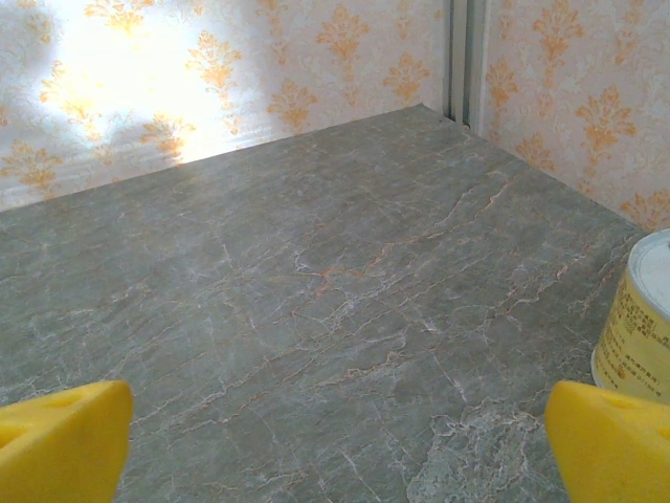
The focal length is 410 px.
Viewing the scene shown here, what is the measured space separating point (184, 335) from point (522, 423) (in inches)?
7.51

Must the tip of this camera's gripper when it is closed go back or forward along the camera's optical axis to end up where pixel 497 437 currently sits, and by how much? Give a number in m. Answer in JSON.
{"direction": "forward", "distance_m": 0.082}

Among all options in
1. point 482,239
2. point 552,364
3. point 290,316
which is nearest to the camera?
point 552,364

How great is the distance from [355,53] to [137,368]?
0.39 meters

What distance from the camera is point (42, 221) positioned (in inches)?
15.69

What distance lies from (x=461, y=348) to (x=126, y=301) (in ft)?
0.73

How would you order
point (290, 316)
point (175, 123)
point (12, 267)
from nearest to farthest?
point (290, 316) → point (12, 267) → point (175, 123)

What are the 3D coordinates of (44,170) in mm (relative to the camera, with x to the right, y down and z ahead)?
(-315, -83, 433)

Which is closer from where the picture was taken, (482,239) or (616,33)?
(482,239)

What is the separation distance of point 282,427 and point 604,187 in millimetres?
335

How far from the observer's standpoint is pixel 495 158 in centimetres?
37.8

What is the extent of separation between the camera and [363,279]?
0.27 meters

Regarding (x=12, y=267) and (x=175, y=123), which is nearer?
(x=12, y=267)

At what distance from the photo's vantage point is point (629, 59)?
302 mm

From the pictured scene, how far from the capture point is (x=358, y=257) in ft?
0.94

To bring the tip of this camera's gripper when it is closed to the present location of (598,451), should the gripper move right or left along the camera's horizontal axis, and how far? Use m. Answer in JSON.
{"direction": "right", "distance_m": 0.048}

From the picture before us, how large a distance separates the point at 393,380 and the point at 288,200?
0.21 metres

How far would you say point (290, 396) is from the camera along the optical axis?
8.11 inches

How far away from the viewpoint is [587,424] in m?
0.08

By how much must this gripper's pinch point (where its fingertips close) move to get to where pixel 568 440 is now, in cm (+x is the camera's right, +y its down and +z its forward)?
(4.8, 0.5, -0.8)

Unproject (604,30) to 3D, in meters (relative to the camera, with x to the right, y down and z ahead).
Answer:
(0.206, -0.168, 0.314)

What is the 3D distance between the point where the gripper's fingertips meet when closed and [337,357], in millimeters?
130

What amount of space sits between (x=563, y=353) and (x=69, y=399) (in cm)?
20.9

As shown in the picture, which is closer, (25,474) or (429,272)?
(25,474)

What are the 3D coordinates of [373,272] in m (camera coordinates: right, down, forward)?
(0.023, 0.017, 0.272)

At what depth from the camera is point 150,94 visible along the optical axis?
0.42 meters

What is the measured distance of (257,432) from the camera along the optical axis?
19.3 cm
